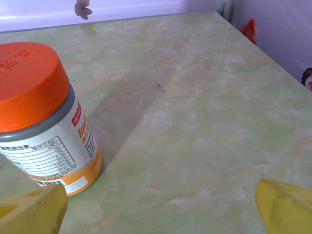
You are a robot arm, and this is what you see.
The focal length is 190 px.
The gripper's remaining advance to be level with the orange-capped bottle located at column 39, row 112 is 15 millimetres.
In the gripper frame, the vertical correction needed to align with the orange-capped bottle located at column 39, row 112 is 36 millimetres up.
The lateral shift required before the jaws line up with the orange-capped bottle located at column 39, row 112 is 59 millimetres to the left.
